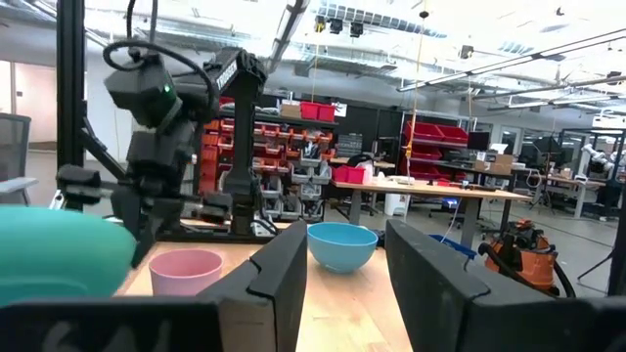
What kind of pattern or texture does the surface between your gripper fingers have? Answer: Light wood grain
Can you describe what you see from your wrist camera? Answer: Between and around my dark gripper fingers I can see a pink bowl, a blue bowl and a large green rounded object at the left. A black robot arm stands on the left. Behind it is a big, bright workshop with red and orange bins, workbenches and an orange and black machine on the floor.
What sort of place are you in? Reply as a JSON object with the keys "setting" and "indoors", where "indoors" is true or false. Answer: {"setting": "workshop or robotics lab", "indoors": true}
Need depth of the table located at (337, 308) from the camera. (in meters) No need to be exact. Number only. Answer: 0.5
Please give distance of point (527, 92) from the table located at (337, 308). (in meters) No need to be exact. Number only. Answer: 5.6
